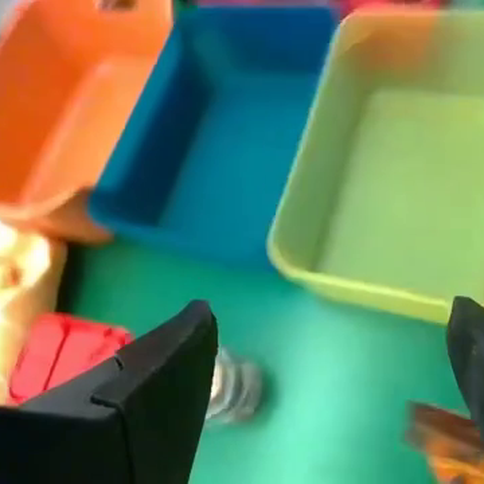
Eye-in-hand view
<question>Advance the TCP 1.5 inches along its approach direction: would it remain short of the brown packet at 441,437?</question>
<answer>no</answer>
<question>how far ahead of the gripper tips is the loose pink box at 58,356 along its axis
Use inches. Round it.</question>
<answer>4</answer>
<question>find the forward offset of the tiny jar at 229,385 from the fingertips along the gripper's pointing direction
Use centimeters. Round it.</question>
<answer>11</answer>
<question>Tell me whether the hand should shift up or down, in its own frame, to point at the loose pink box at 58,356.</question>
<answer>down</answer>
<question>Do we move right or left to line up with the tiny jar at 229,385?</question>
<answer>left</answer>
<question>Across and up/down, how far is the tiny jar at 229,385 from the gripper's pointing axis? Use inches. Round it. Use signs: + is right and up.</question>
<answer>(-2, -4)</answer>
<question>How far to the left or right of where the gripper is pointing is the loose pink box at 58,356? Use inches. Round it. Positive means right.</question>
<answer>-5</answer>
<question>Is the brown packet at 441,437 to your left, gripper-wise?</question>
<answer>no</answer>
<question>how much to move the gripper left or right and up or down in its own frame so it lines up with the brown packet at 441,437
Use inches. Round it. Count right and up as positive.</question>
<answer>(2, -2)</answer>
